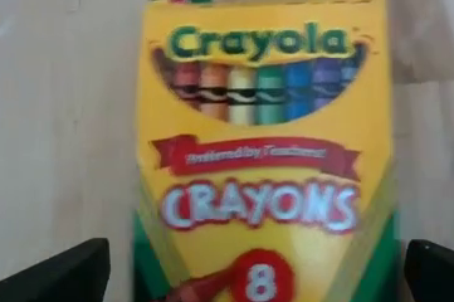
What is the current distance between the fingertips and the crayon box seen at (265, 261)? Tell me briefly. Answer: 7mm away.
